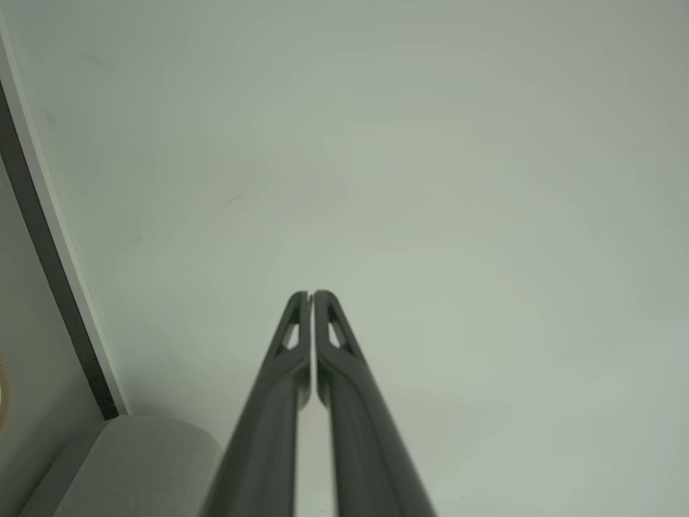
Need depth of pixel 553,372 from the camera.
Its depth is about 31.5 in.
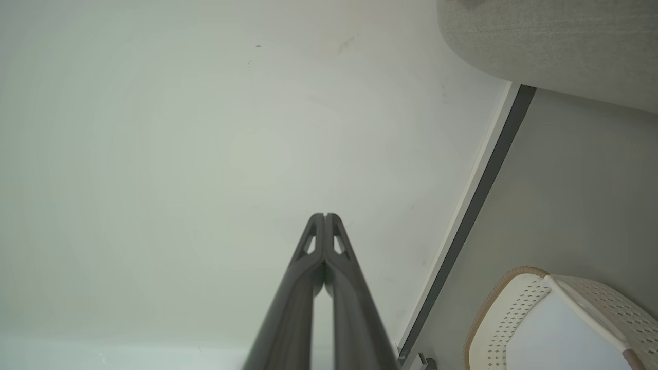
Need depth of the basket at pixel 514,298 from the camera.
Its depth is about 17.6 in.
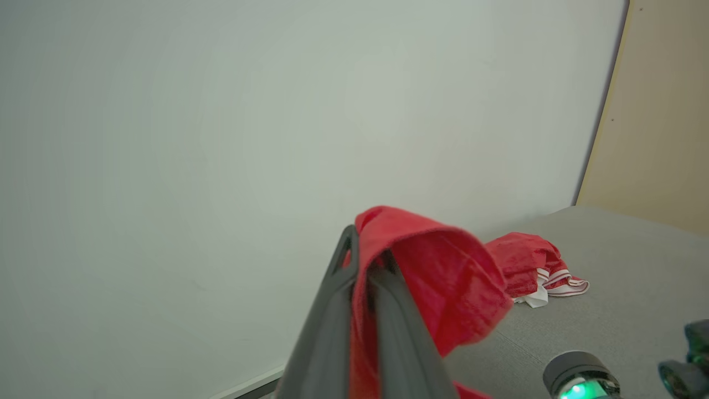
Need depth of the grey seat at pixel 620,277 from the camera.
Its depth is about 23.0 in.
